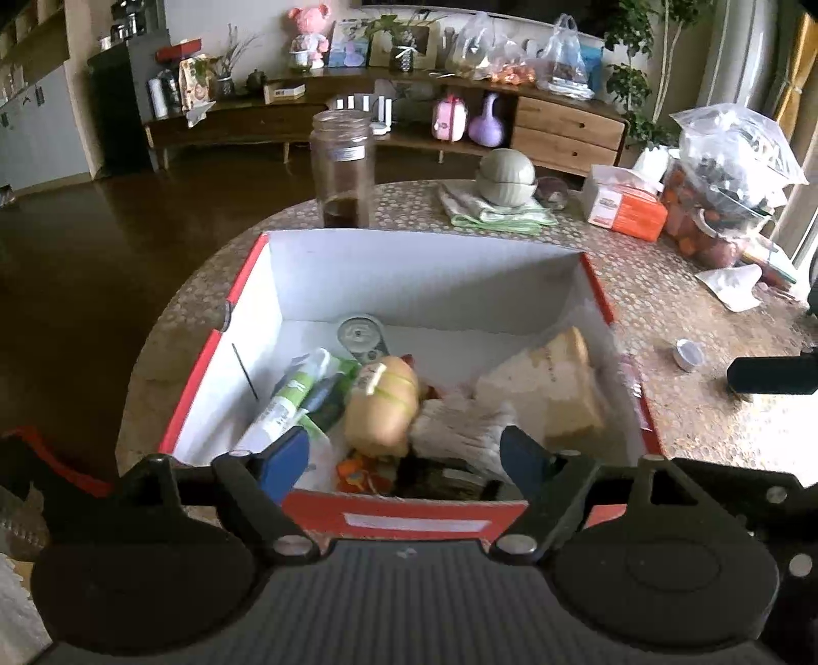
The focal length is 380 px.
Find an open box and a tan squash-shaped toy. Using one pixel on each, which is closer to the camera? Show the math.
Open box: at (327, 266), depth ≈ 32.7 cm
Tan squash-shaped toy: at (381, 404), depth ≈ 25.0 cm
Compare the depths: 25.0 < 32.7
Answer: tan squash-shaped toy
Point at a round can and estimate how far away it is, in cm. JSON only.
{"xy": [361, 335], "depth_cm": 35.0}
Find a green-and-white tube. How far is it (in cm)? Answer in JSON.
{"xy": [292, 396], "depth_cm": 24.7}
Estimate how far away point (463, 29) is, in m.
1.229
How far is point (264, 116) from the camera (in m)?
1.563
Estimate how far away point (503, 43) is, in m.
1.273
